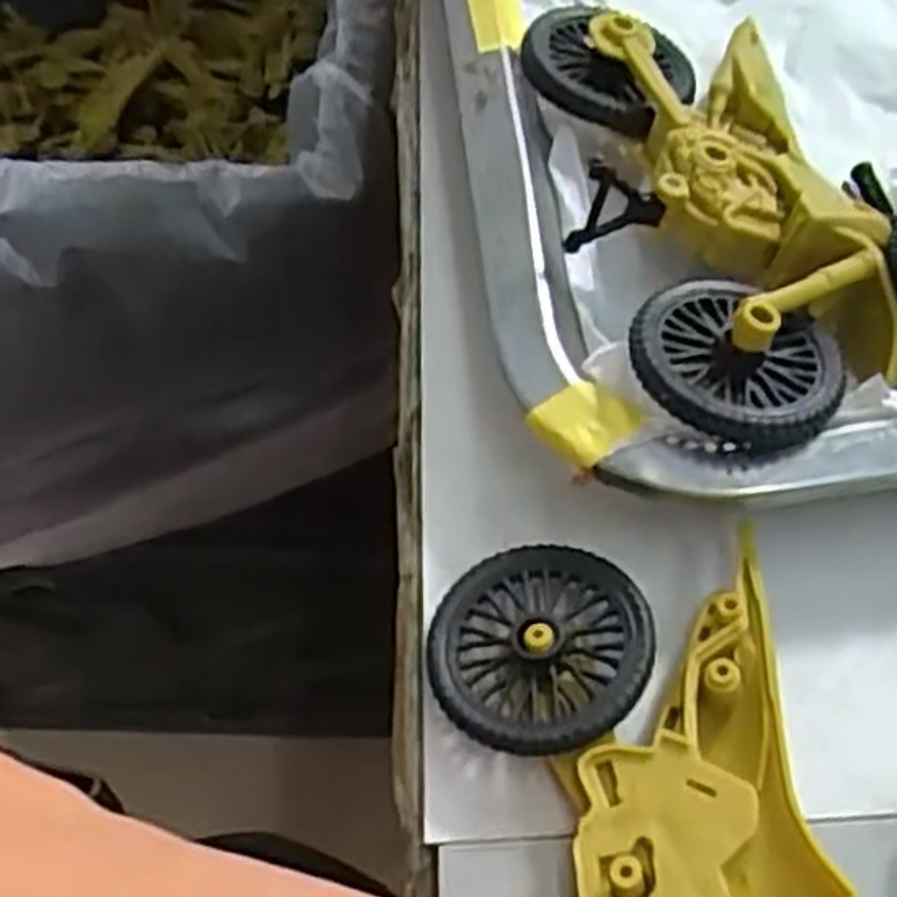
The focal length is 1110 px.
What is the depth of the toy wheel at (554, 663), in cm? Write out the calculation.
Edges: (425, 650), (655, 650)
True size ≈ 3.9 cm
Size in the image = 655 - 425 = 230 px
Depth = focal length * true size / size in the image = 1110 * 3.9 / 230 = 18.8 cm
